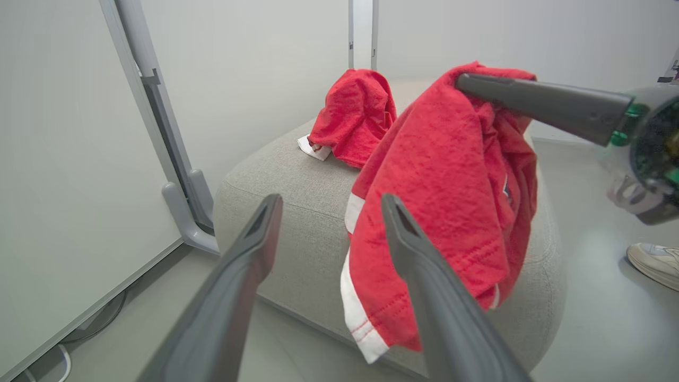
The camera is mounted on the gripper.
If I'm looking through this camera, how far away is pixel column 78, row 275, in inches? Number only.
20
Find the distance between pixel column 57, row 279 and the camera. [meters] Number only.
0.47
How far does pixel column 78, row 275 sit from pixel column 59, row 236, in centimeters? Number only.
10
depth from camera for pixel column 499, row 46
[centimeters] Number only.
103
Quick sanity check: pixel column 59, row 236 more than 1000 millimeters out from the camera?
no
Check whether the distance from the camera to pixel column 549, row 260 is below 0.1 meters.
no
